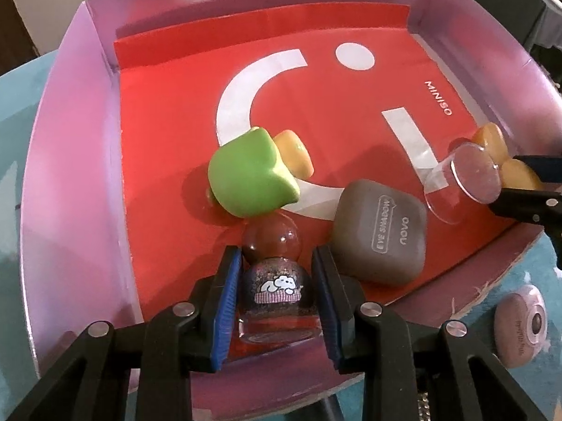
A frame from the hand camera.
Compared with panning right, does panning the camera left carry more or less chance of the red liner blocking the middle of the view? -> more
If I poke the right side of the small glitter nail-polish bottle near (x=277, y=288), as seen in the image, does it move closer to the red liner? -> yes
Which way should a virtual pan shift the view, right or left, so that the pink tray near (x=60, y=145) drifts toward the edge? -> right
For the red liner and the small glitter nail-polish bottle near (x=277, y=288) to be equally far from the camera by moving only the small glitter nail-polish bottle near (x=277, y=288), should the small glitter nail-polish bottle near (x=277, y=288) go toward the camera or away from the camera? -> away from the camera
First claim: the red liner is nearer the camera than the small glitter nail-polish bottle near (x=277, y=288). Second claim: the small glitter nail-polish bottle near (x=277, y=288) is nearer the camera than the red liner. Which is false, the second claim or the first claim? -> the first claim
